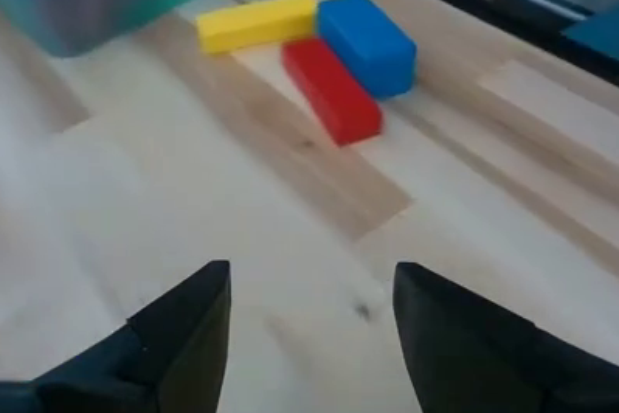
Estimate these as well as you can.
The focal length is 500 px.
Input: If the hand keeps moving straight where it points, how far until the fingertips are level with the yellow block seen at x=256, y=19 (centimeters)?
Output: approx. 22.9 centimeters
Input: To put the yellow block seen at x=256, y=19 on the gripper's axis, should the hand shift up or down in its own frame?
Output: up
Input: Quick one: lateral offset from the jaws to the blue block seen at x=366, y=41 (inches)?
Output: 1.6 inches to the right
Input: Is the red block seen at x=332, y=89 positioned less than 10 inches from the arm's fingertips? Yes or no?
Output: yes
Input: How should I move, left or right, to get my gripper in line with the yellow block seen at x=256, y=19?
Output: left
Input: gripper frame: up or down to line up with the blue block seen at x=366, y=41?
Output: up
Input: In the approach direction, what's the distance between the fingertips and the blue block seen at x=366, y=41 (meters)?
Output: approx. 0.177 meters
